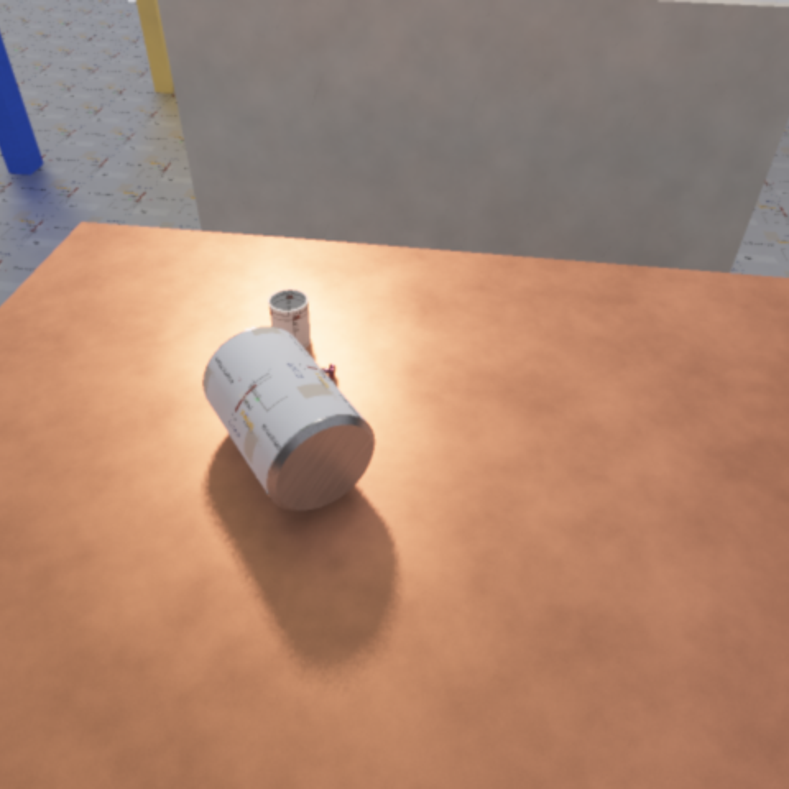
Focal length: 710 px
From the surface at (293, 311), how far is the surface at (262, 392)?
5.2 inches.
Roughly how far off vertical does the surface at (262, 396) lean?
61 deg.
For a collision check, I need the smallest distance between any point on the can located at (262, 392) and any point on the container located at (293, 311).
1.9 inches.
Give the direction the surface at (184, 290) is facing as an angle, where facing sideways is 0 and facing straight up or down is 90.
90 deg.
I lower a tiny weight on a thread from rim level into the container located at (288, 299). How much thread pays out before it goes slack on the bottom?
1.5 inches.
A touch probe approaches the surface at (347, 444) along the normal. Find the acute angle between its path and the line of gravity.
90 deg.
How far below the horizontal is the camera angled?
42 deg.
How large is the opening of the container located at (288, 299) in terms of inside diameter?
1.1 inches.
